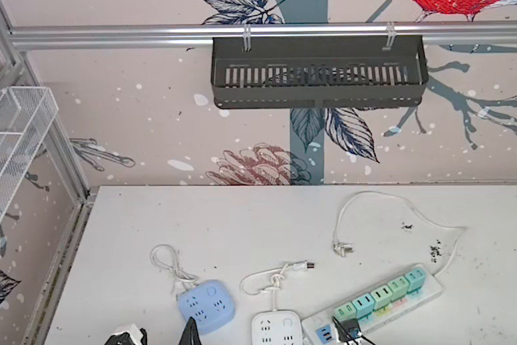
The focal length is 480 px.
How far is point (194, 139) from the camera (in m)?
1.171
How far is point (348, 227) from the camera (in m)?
1.149
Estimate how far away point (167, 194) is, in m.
1.225
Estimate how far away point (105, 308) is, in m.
1.017
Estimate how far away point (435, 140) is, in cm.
118.0
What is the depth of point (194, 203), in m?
1.212
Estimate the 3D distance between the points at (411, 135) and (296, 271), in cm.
43.8
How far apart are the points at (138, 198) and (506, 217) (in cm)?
90.8
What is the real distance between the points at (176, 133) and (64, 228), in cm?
38.1
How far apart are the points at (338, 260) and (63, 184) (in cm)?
71.4
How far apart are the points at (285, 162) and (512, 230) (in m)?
0.566
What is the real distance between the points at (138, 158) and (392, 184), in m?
0.657
